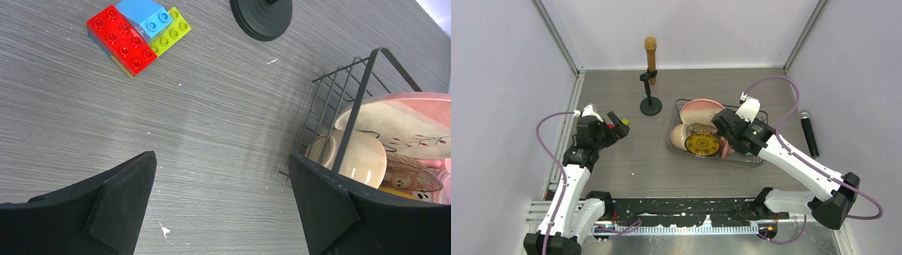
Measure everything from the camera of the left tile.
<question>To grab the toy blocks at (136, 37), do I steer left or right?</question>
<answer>left</answer>
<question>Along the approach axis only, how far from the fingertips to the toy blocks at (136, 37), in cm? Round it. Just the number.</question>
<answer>14</answer>
